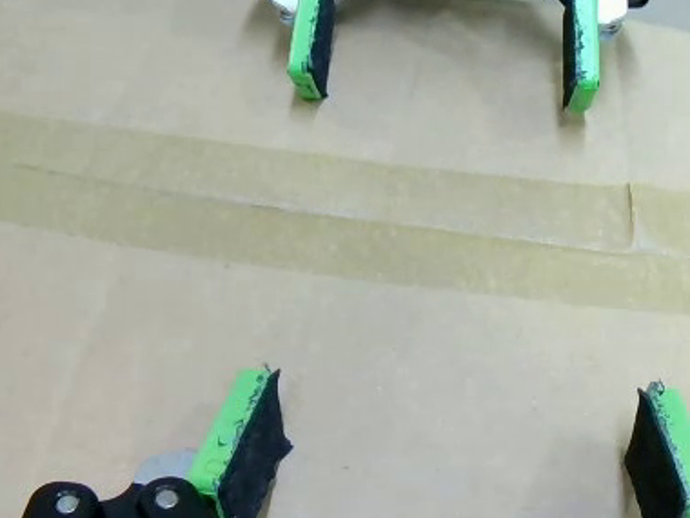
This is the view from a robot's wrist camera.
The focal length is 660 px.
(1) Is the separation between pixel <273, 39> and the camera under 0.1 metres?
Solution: no
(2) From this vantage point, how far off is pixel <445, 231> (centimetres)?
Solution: 18.4 centimetres
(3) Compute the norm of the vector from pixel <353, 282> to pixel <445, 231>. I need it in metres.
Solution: 0.031 metres
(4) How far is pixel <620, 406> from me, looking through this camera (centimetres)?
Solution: 15.1 centimetres
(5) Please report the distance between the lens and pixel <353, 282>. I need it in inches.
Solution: 6.9 inches
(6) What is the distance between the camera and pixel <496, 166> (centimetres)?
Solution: 19.7 centimetres
